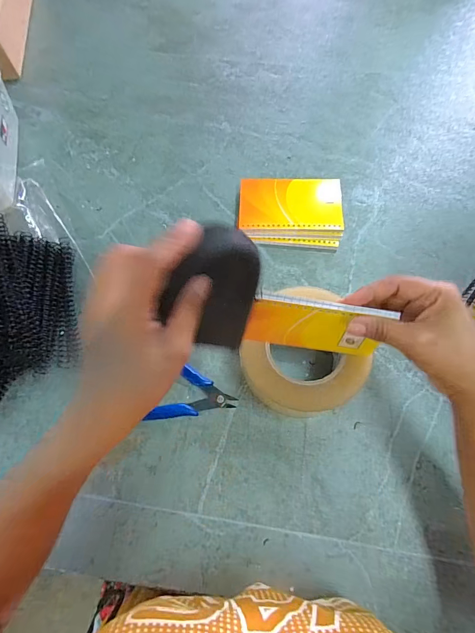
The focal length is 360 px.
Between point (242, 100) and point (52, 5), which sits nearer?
point (242, 100)

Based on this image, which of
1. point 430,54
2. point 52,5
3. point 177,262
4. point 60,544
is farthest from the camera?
point 52,5

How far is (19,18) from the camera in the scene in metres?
0.605

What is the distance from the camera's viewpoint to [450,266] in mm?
450

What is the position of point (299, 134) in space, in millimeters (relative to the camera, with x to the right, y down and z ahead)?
(94, -273, 545)

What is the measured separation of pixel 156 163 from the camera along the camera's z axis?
0.529m

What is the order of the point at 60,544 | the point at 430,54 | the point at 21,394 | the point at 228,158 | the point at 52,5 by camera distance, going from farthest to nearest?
the point at 52,5
the point at 430,54
the point at 228,158
the point at 21,394
the point at 60,544

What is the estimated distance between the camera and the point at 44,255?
1.414ft

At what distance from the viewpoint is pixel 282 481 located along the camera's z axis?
0.365 metres

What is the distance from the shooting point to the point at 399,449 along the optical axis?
0.373 meters

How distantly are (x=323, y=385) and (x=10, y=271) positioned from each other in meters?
0.350

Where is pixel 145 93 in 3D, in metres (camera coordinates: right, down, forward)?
(-0.148, -0.360, 0.586)

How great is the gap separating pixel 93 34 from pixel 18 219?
1.389 feet

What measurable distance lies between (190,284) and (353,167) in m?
0.385

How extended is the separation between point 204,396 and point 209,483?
0.087m

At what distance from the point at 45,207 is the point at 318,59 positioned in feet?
1.632

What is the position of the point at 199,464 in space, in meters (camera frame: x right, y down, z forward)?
(-0.040, 0.152, 0.374)

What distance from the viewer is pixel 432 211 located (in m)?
0.484

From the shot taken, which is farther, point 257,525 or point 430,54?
point 430,54

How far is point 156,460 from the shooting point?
37.5 centimetres

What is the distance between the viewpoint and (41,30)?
2.176 feet

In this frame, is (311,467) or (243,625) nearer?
(243,625)

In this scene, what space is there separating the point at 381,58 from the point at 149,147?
0.408 meters
